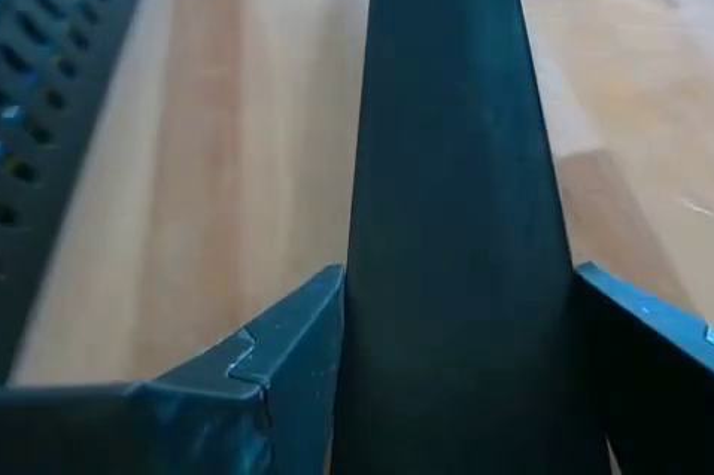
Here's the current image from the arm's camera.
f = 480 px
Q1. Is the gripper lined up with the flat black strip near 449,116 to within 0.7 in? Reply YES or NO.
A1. NO

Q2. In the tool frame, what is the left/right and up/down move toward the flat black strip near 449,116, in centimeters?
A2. left by 0.4 cm; up by 3.6 cm

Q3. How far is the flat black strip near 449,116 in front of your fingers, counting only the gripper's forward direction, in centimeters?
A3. 1.5 cm

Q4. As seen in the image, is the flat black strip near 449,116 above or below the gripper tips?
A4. above

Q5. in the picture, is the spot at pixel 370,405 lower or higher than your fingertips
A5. lower

